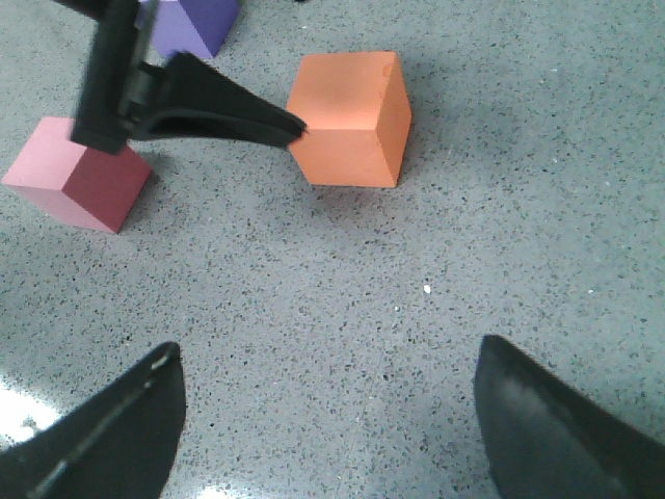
| camera range to point [619, 99] | 12.6 inches. |
| range offset point [326, 332] behind point [653, 409] | 2.5 inches. |
| farther target (point [599, 87], point [327, 473]) | Point [599, 87]. |
